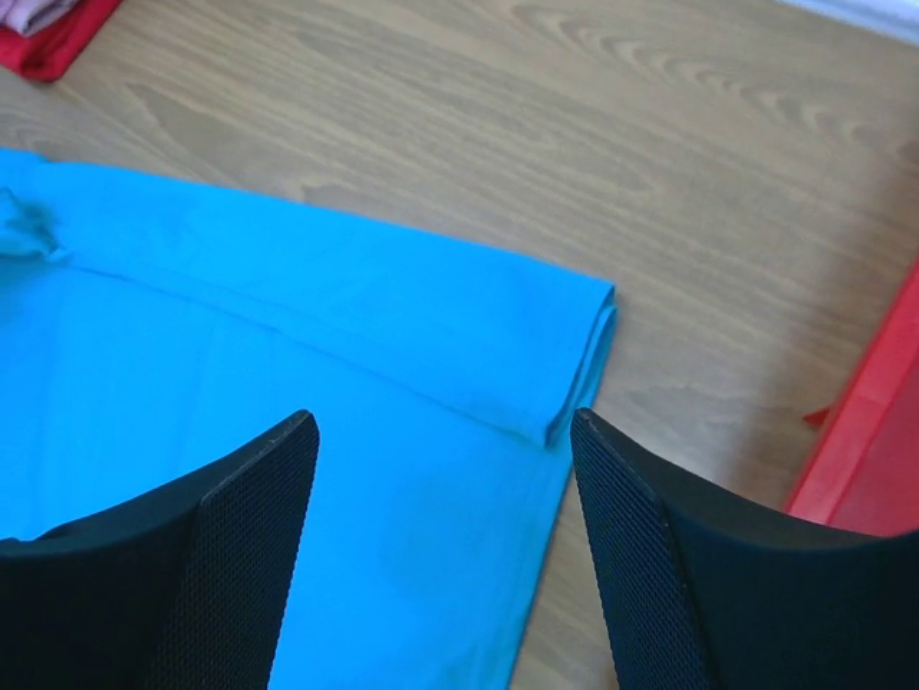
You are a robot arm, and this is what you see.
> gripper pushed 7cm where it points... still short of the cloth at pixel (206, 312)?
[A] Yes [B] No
A
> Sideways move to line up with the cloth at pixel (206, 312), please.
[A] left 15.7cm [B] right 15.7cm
A
